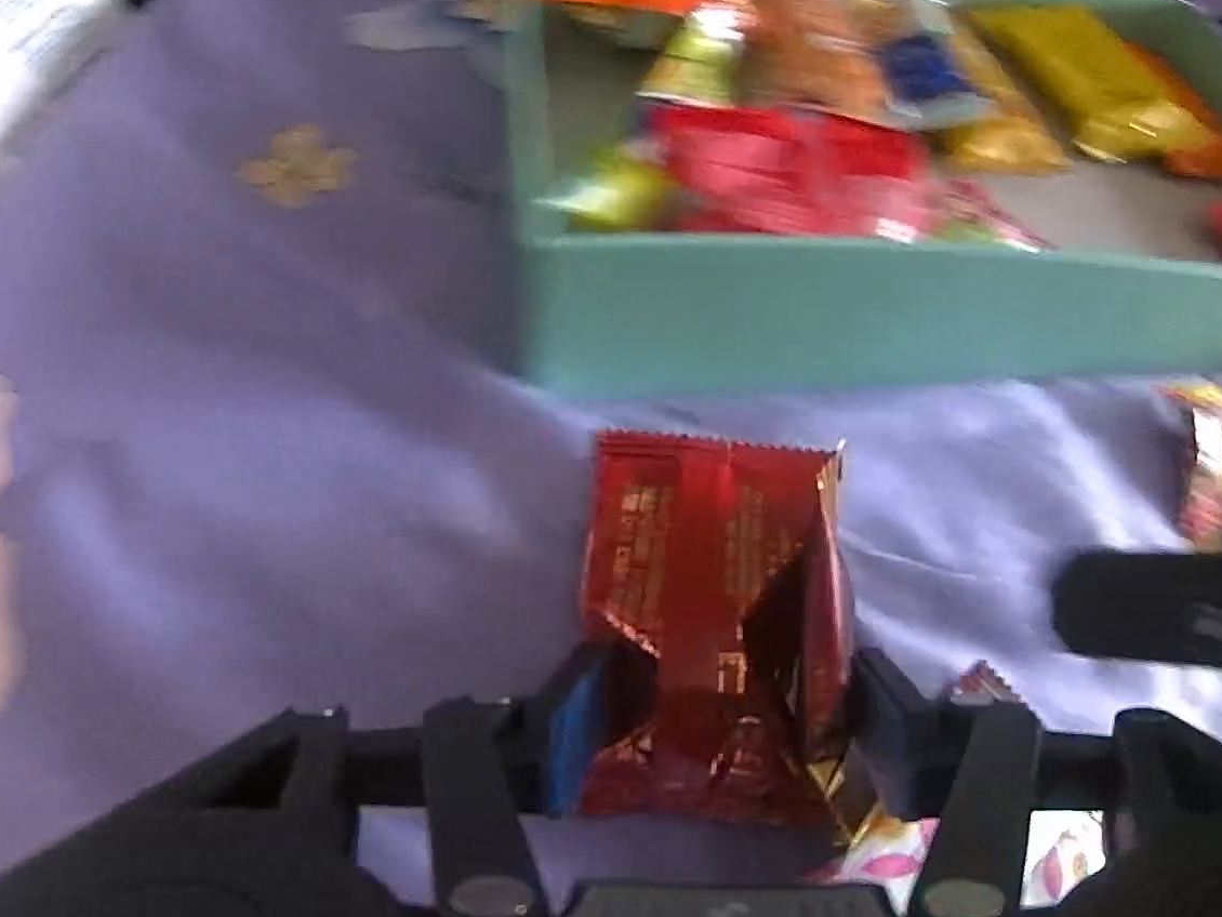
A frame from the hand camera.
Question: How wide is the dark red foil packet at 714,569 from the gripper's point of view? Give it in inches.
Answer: About 1.9 inches, judging by the image.

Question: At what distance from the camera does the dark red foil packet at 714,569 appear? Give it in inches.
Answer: Approximately 5.9 inches.

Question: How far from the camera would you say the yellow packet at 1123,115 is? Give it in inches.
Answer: It's 12.3 inches away.

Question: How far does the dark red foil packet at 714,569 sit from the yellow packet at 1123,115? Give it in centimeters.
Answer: Just about 30.7 centimeters.

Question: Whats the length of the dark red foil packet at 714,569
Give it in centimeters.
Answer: Maybe 7.3 centimeters.

